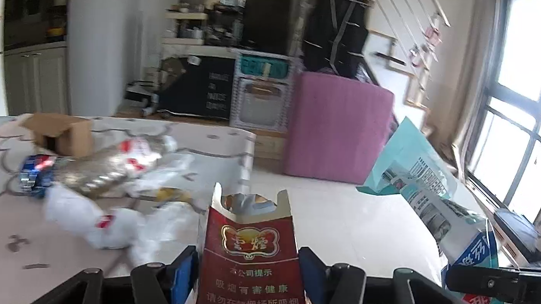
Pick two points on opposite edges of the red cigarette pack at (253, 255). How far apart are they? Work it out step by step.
Physical span ≈ 4.2 cm
Endpoints: (201, 253), (297, 258)
Span in pixels = sqrt((297 - 201)^2 + (258 - 253)^2) = 96 px
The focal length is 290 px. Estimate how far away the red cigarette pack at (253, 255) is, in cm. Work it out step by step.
Depth = focal length * physical span / span in pixels = 290 * 4.2 / 96 = 12.7 cm
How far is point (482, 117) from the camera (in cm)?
207.0
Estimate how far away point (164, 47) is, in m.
1.976
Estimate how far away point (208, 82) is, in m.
2.087
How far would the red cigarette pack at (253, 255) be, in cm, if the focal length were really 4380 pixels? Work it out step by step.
Depth = focal length * physical span / span in pixels = 4380 * 4.2 / 96 = 191.6 cm
